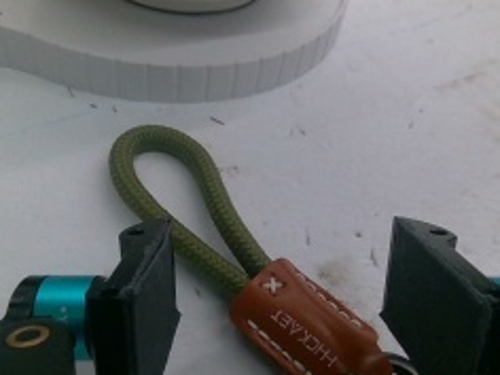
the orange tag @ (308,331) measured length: 3.3cm
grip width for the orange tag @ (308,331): 2.2cm
